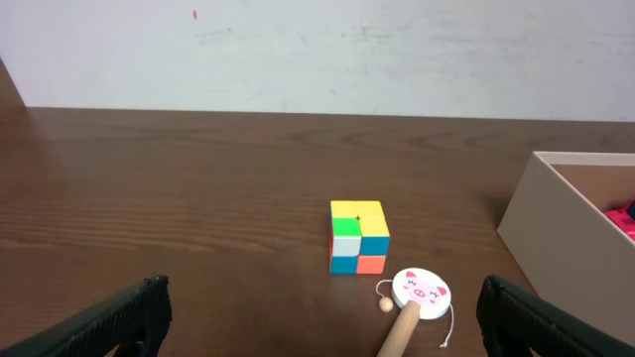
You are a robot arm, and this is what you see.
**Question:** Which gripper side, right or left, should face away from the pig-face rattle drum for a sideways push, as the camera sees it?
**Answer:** left

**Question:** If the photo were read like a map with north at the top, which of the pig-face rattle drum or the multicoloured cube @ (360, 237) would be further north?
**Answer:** the multicoloured cube

